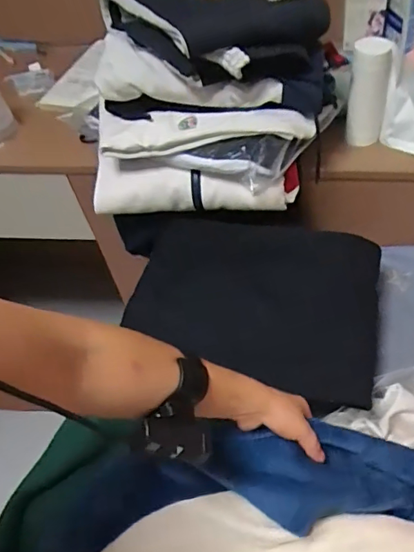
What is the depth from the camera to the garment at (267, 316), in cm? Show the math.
Edges: (121, 319), (380, 319)
True span parallel to the image plane ≈ 39.1 cm
Span in the image = 380 − 121 = 259 px
Focal length ≈ 490 px
Depth = focal length × true span ÷ span in the image = 490 × 39.1 ÷ 259 = 74.0 cm
